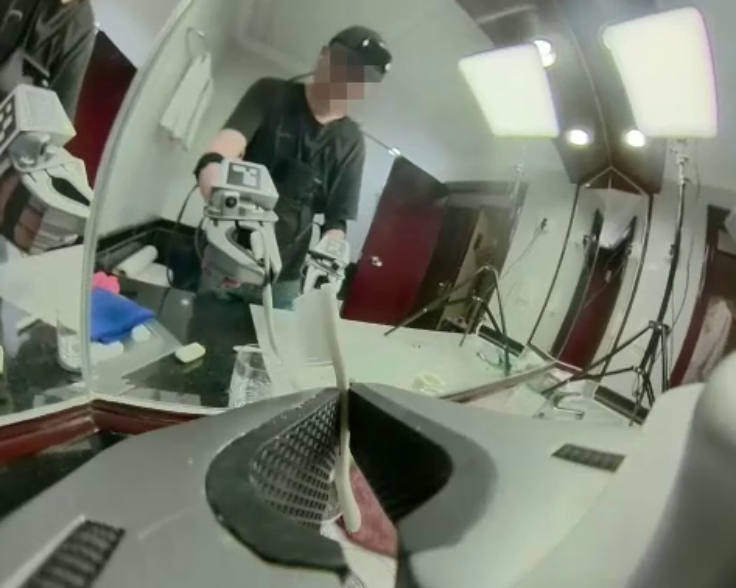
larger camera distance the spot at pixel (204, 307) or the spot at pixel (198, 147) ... The spot at pixel (198, 147)
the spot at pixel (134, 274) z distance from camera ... 696 millimeters
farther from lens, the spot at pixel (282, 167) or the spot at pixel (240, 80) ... The spot at pixel (240, 80)
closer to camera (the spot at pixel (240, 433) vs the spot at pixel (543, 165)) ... The spot at pixel (240, 433)
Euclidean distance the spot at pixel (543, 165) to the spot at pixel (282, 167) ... 1752 millimeters
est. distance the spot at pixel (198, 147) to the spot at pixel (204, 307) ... 1079 millimeters
